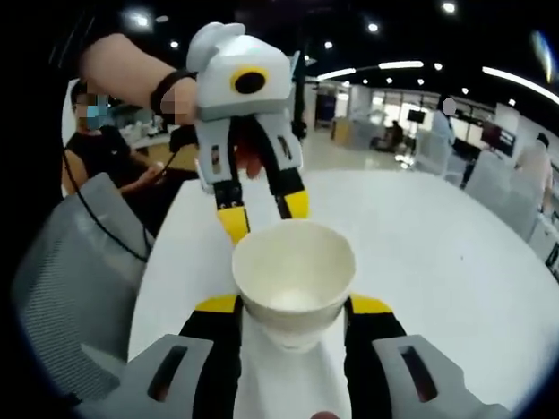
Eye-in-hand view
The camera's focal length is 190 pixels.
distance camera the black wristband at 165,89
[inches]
~6 inches

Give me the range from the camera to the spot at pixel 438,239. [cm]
~32 centimeters

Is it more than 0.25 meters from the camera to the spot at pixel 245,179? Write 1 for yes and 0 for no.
1

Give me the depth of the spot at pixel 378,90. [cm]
~441 centimeters

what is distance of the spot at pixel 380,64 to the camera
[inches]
~128 inches

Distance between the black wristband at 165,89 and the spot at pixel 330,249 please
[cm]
~25 centimeters

